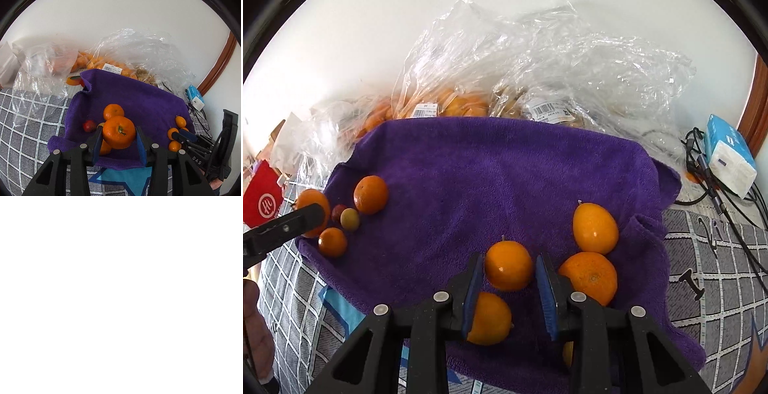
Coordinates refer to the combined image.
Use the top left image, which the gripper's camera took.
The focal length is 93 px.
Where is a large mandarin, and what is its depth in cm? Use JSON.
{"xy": [119, 133], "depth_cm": 10.0}
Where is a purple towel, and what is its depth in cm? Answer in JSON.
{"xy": [143, 102], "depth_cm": 25.0}
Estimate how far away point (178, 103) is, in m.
0.287
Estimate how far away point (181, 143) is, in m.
0.153
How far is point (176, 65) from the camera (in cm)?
28.8
